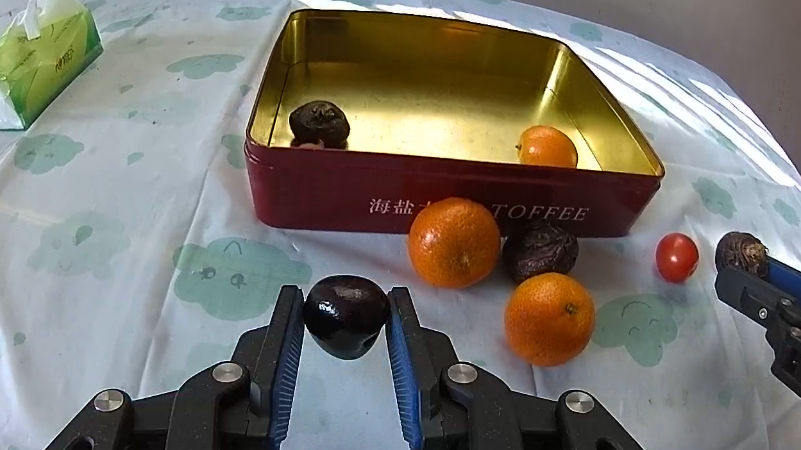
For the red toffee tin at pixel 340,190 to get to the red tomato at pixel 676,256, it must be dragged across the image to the right.
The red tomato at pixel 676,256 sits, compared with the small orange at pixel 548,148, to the right in the photo.
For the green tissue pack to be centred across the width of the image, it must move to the right.
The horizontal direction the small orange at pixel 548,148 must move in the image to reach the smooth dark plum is left.
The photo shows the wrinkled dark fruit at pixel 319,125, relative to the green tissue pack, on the right.
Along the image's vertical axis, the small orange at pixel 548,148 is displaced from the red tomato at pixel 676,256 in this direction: up.
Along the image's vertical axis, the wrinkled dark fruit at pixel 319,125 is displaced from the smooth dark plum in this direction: up.
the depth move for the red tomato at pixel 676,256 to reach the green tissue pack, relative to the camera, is farther
